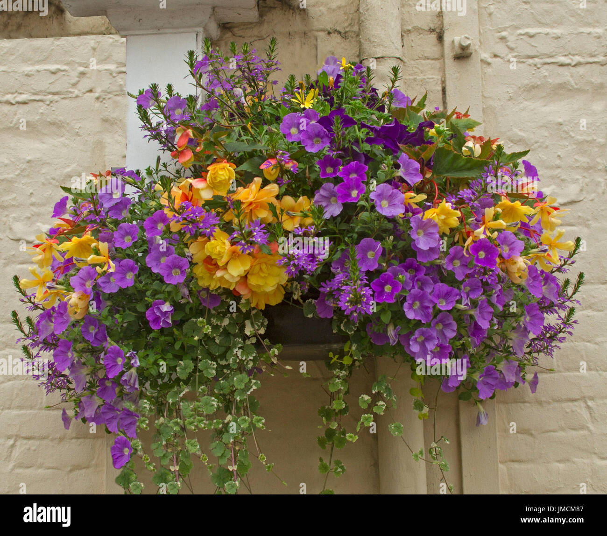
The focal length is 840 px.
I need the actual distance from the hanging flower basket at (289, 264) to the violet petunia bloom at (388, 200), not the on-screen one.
They're about 6.1 in apart.

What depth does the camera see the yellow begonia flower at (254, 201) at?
Around 44.0 in.

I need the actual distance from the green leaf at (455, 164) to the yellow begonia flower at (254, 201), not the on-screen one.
They're about 11.1 in apart.

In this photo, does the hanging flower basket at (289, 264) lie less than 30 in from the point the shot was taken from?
no

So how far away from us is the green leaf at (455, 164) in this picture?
Depth: 45.2 in.

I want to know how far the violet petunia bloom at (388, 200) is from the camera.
About 43.4 in from the camera.

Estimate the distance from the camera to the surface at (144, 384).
The depth is 46.5 in.

